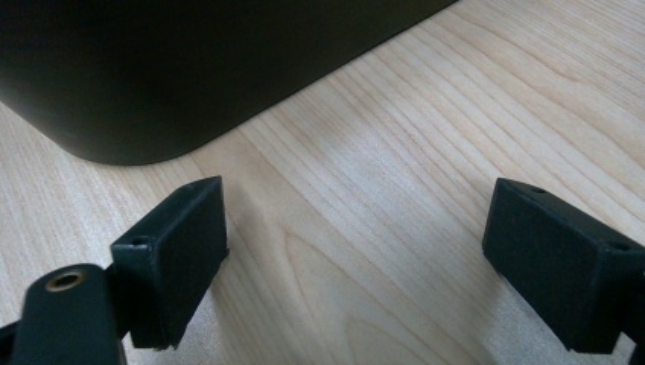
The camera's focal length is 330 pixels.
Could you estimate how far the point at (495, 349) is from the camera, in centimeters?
8.7 cm
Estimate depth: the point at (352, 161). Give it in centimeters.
11.5 cm
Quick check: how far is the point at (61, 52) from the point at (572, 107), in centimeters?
16.2 cm
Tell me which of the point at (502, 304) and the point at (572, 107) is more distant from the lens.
The point at (572, 107)
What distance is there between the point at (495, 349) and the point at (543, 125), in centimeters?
8.2 cm
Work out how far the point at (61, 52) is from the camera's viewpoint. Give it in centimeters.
7.1 cm
